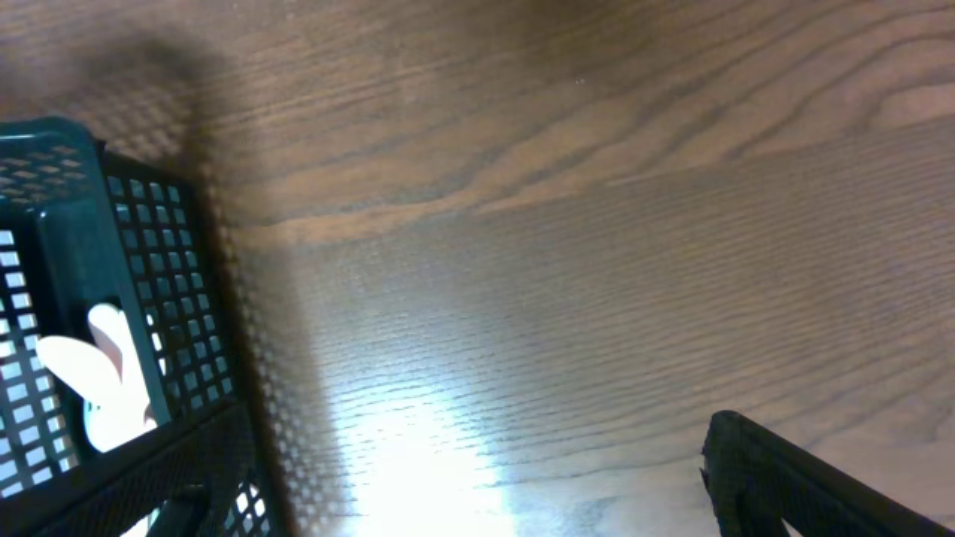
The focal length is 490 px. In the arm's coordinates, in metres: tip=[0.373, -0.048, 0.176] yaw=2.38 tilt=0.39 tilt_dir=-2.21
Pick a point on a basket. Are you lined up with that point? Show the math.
Basket: at (117, 261)
Going straight down, the gripper lands at: (490, 312)
Offset right in the picture ~ -0.156 m
Offset up in the picture ~ 0.031 m
Picture right, in the arm's axes = (cos(yaw), sin(yaw)) = (cos(2.38), sin(2.38)) = (-0.724, 0.690)
Picture up, in the arm's axes = (-sin(yaw), cos(yaw)) = (-0.690, -0.724)
Move = offset right * picture right + offset up * picture up = -0.156 * (-0.724, 0.690) + 0.031 * (-0.690, -0.724) = (0.092, -0.130) m
Goal = tip + move = (0.373, -0.048) + (0.092, -0.130) = (0.465, -0.178) m
Distance to move = sqrt(0.092**2 + (-0.130)**2) = 0.159 m
Lined up (within 0.02 m)? 0.159 >= 0.02, so no
